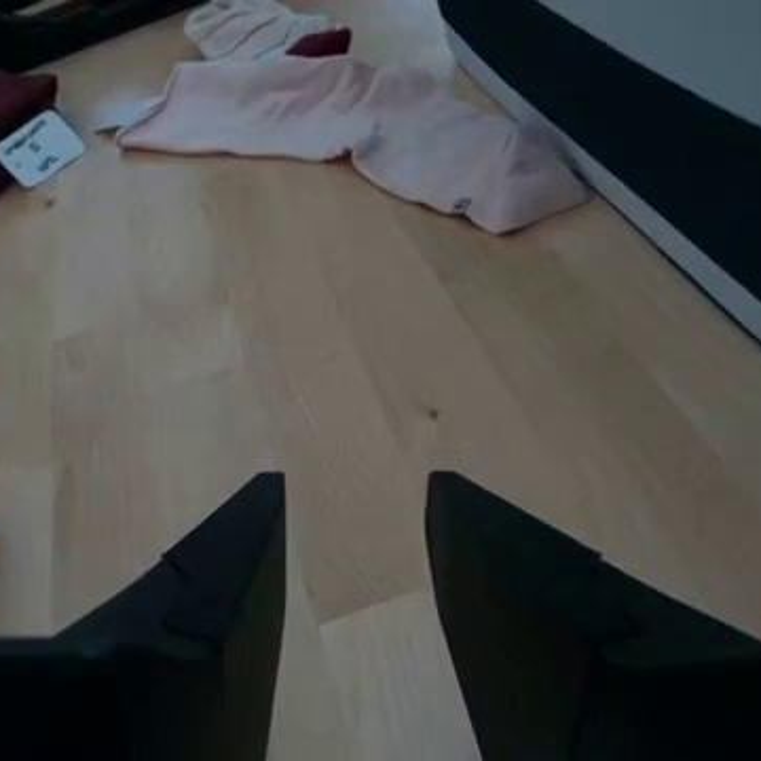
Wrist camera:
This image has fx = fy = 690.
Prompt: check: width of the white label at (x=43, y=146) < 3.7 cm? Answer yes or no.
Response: no

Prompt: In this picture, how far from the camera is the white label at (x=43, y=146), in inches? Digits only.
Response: 17.5

